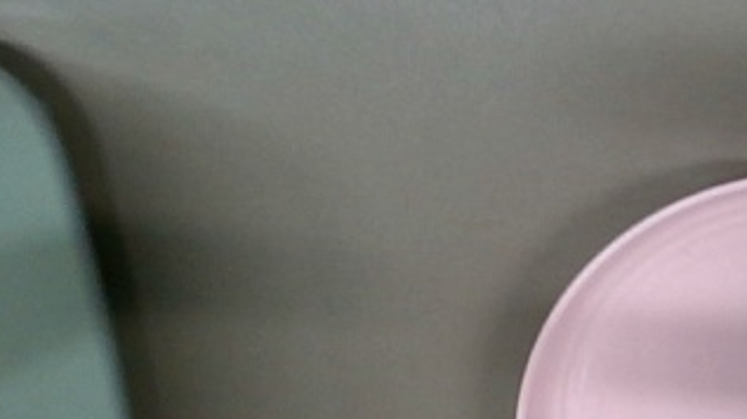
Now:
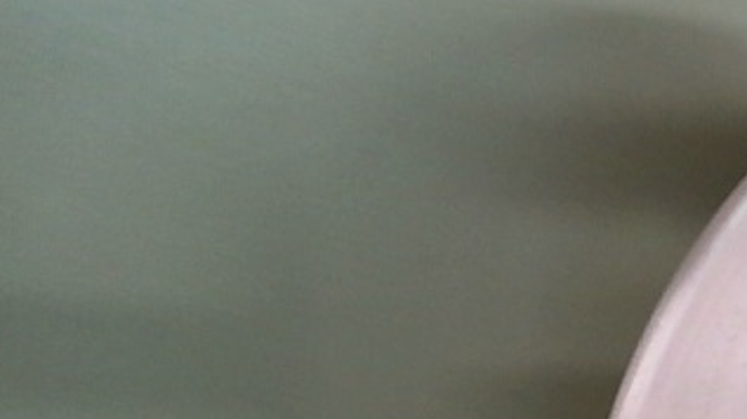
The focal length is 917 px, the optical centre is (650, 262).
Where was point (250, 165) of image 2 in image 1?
out of view
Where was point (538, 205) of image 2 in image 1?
out of view
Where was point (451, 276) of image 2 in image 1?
out of view
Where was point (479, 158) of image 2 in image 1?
out of view
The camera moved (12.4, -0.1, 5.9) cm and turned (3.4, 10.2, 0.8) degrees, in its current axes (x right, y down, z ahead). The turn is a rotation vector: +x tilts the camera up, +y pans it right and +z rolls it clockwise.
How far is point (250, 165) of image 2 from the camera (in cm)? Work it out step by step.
Same point in image 1: out of view, so can't triangulate
Depth ~ 26.1 cm
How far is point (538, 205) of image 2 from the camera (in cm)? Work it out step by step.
Same point in image 1: out of view, so can't triangulate
Depth ~ 27.7 cm
